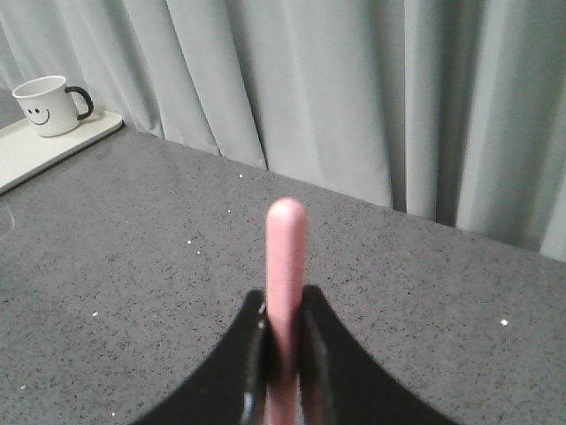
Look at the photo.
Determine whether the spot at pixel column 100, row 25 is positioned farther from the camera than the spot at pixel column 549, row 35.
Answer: Yes
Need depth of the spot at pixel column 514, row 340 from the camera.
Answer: 38 centimetres
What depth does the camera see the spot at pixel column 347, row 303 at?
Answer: 43 centimetres
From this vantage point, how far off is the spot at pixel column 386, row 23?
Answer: 43 centimetres
